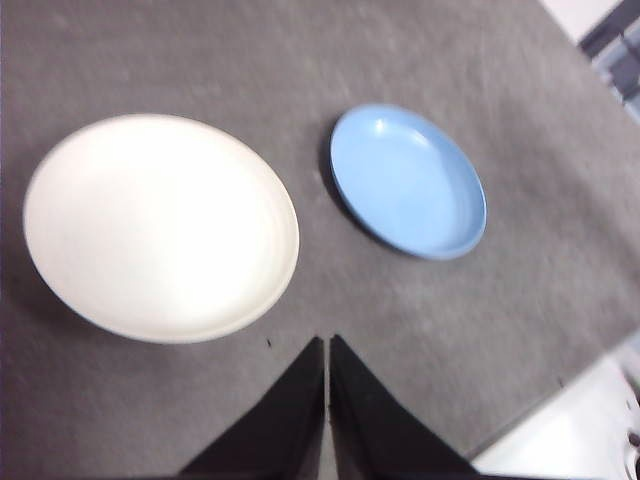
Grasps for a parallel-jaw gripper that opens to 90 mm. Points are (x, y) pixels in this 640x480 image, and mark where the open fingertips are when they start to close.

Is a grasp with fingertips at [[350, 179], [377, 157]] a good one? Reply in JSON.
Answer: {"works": false, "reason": "misses"}

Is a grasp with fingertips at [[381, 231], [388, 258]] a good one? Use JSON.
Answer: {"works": false, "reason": "off_balance"}

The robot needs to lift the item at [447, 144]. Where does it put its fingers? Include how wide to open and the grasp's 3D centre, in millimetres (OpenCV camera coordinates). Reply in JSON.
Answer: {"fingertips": [[332, 212], [361, 185]], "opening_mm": 56, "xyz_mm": [21, -44, 469]}

